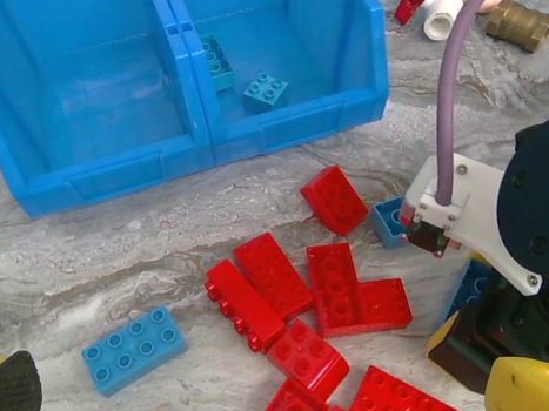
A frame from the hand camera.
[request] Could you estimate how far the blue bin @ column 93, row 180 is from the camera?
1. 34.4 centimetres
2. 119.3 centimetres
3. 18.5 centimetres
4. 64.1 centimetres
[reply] 1
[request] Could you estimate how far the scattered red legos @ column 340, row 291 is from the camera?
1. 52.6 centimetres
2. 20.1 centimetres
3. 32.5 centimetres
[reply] 3
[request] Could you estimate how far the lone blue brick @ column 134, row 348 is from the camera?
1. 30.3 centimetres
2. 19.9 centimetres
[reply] 1
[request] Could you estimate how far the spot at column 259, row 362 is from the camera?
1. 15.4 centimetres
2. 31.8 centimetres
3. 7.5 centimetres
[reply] 2
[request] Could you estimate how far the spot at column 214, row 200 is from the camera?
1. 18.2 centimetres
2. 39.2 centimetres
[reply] 2
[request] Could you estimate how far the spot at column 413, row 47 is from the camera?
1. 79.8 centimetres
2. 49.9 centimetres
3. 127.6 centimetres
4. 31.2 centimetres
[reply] 2
